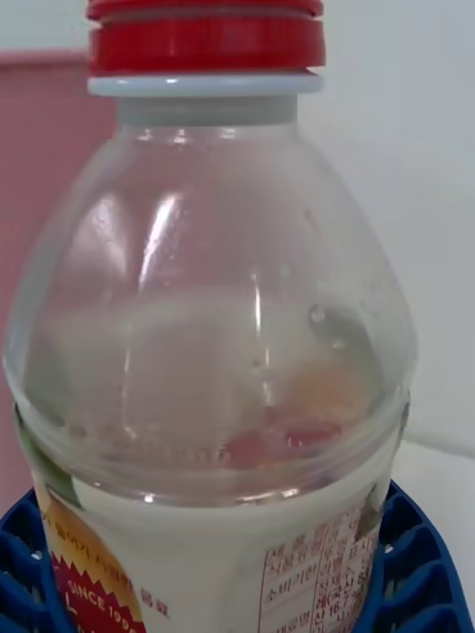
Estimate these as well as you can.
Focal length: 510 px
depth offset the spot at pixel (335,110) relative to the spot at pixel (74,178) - 10.2cm
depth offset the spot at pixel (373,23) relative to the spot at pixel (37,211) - 7.7cm
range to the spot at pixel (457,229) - 25.9cm
